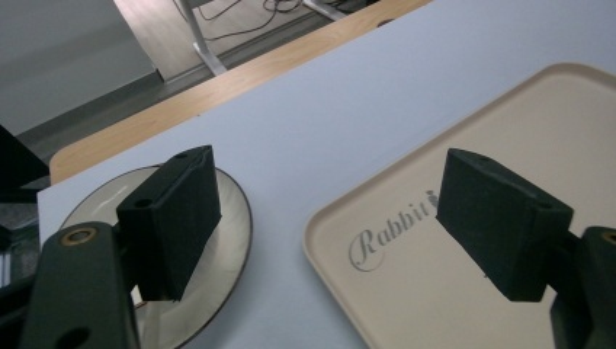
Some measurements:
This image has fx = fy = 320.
The depth at the spot at column 70, row 101 is 1.45m.
Comparing the plate near column 231, row 224 and the tray near column 406, row 290, the smaller distance from the camera belongs to the tray.
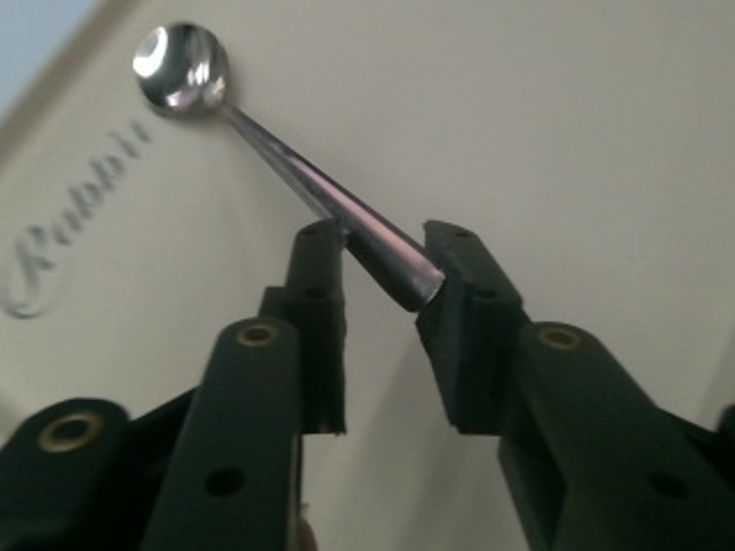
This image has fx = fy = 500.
The depth at the metal spoon near column 322, row 193 is 0.14m.
Comparing the beige tray near column 577, row 138 and the spot at column 343, row 490, the smaller distance from the camera belongs to the spot at column 343, row 490.
